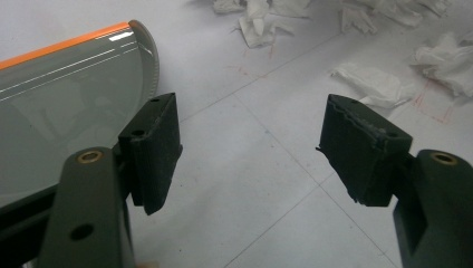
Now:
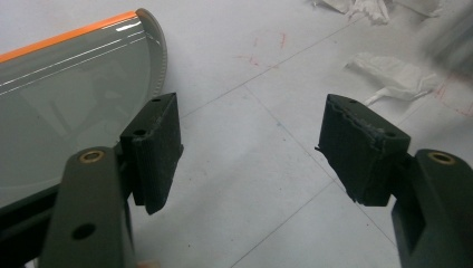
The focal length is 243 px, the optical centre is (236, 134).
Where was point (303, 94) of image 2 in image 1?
[291, 102]
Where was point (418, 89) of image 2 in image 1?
[398, 98]
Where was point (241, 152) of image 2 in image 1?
[231, 159]
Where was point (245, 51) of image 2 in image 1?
[235, 62]
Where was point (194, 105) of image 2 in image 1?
[185, 113]
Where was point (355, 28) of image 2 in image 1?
[339, 39]
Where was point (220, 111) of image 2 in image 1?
[210, 119]
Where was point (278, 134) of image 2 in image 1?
[266, 141]
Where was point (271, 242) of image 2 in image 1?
[260, 246]
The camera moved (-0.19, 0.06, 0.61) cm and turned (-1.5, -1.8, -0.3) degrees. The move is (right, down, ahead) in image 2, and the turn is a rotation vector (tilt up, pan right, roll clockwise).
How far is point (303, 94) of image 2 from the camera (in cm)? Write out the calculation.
Same point in image 1: (291, 102)
Lens distortion: small
With the camera's turn undone = (291, 102) rotated by (1.5, 1.8, 0.3) degrees = (299, 96)
Parallax in x = 299 - 303 = -4 px, too small to triangulate
Estimated depth ≈ 18.1 cm
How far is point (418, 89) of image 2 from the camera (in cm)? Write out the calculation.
Same point in image 1: (398, 98)
Lens distortion: small
With the camera's turn undone = (398, 98) rotated by (1.5, 1.8, 0.3) degrees = (410, 91)
Parallax in x = 410 - 418 = -8 px, too small to triangulate
Estimated depth ≈ 17.7 cm
